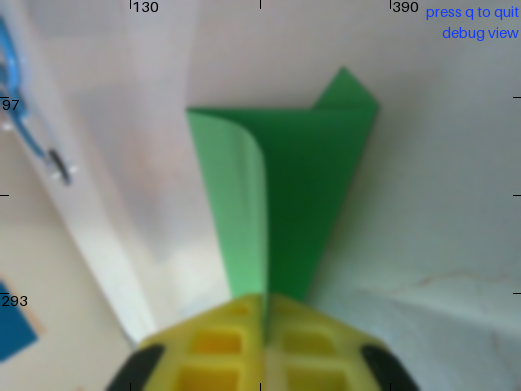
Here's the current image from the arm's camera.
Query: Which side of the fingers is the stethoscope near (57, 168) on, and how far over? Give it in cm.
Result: Something like 24.3 cm left.
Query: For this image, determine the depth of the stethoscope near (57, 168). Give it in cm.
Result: That's 37.6 cm.
